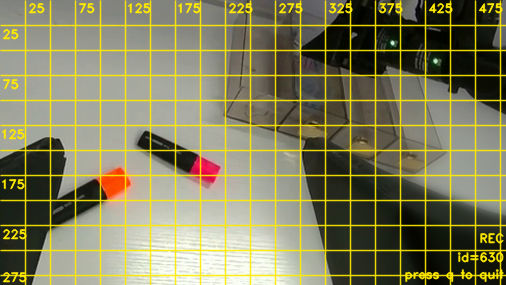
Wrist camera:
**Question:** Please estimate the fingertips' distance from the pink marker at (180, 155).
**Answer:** ~0.346 meters

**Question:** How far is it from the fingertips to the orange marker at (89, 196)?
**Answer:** ~0.309 meters

